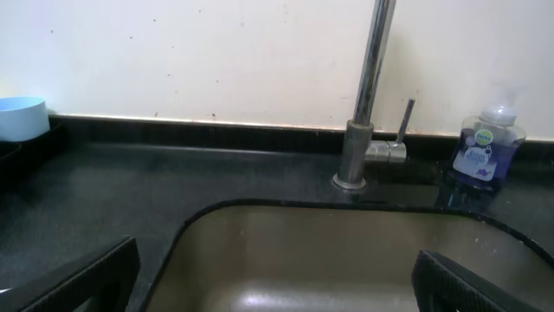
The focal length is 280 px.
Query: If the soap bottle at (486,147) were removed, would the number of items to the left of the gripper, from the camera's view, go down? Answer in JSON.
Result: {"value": "no"}
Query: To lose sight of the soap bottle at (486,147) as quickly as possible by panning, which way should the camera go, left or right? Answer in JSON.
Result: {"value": "left"}
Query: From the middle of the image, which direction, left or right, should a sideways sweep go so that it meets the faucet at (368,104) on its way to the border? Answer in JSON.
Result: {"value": "right"}
